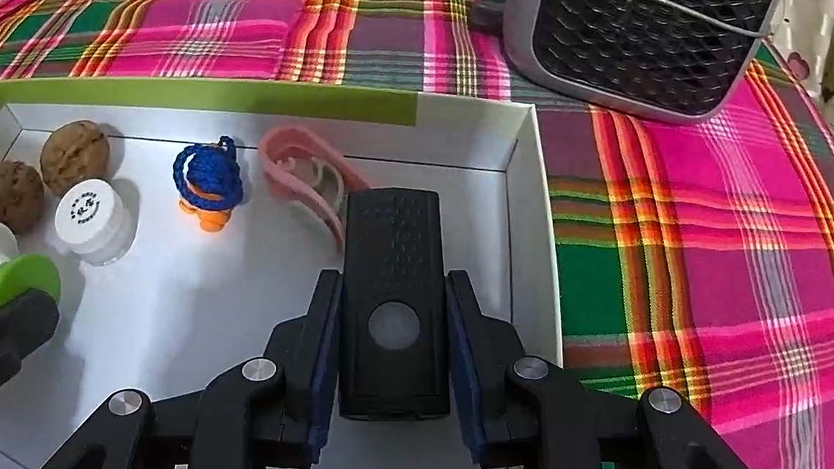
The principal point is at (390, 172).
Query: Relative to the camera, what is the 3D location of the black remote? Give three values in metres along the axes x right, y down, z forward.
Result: 0.001, 0.038, 0.105
